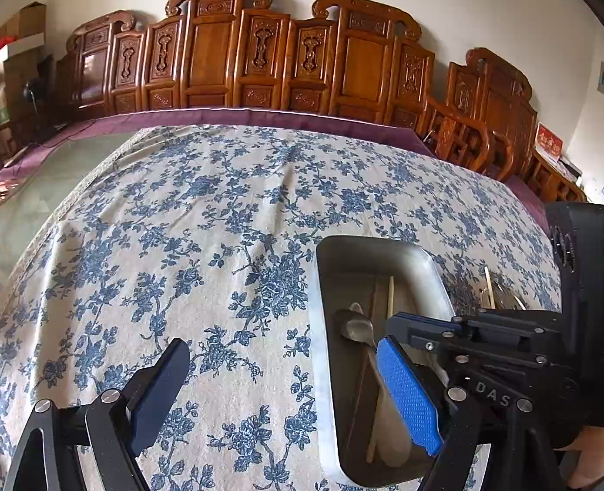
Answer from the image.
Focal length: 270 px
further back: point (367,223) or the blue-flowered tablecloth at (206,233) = point (367,223)
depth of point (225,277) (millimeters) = 264
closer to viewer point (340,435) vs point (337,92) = point (340,435)
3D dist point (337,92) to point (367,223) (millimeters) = 987
